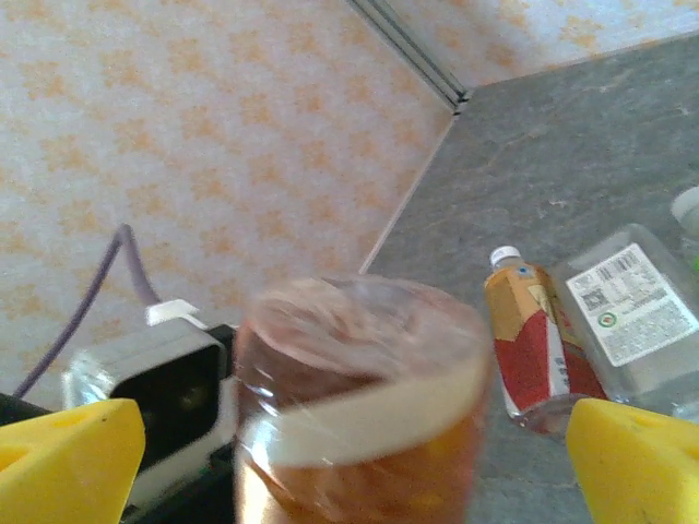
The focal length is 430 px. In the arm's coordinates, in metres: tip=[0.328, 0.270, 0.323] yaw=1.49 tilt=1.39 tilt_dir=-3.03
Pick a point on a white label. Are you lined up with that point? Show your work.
White label: pixel (628, 311)
Going straight down, the gripper lands at: (355, 418)
Error right in the image ≈ 0.030 m
Error up in the image ≈ 0.162 m
Image right, in the arm's axes = (cos(yaw), sin(yaw)) = (cos(1.49), sin(1.49)) = (0.081, 0.997)
Image up, in the arm's axes = (-sin(yaw), cos(yaw)) = (-0.997, 0.081)
Move = error right * image right + error up * image up = 0.030 * (0.081, 0.997) + 0.162 * (-0.997, 0.081) = (-0.159, 0.043) m
Goal = tip + move = (0.328, 0.270) + (-0.159, 0.043) = (0.169, 0.313) m
Distance to move = sqrt((-0.159)^2 + 0.043^2) = 0.165 m
Lined up (within 0.02 m)? 0.165 >= 0.02, so no
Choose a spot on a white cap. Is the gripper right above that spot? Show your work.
White cap: pixel (505, 255)
Going straight down, the gripper lands at: (355, 418)
Error right in the image ≈ -0.039 m (as if seen from straight overhead; perspective puts the point's pixel right of the landing spot)
Error up in the image ≈ 0.284 m
Image right, in the arm's axes = (cos(yaw), sin(yaw)) = (cos(1.49), sin(1.49)) = (0.081, 0.997)
Image up, in the arm's axes = (-sin(yaw), cos(yaw)) = (-0.997, 0.081)
Move = error right * image right + error up * image up = -0.039 * (0.081, 0.997) + 0.284 * (-0.997, 0.081) = (-0.286, -0.016) m
Goal = tip + move = (0.328, 0.270) + (-0.286, -0.016) = (0.042, 0.254) m
Distance to move = sqrt((-0.286)^2 + (-0.016)^2) = 0.286 m
Lined up (within 0.02 m)? 0.286 >= 0.02, so no
